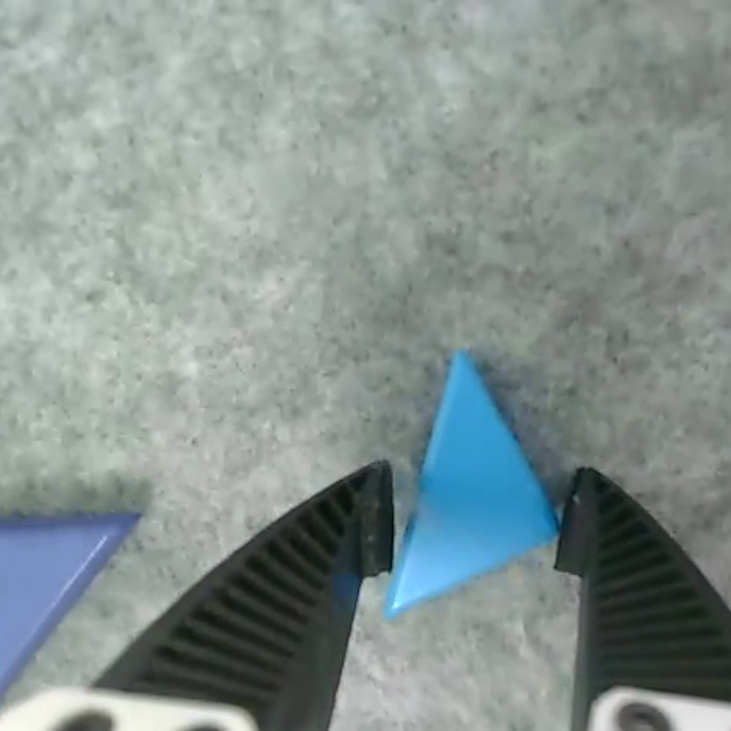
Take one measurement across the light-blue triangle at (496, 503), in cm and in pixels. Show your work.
Real size ≈ 2.3 cm
Opposite edges: (420, 483), (557, 520)
Size in the image = √((557 - 420)² + (520 - 483)²) = 142 px
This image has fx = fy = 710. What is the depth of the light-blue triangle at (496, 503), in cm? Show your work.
Distance = focal length × real size / size in the image = 710 × 2.3 / 142 = 11.5 cm
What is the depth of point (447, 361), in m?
0.120
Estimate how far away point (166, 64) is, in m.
0.119
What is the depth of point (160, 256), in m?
0.124
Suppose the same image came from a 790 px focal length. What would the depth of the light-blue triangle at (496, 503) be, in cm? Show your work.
Distance = focal length × real size / size in the image = 790 × 2.3 / 142 = 12.8 cm
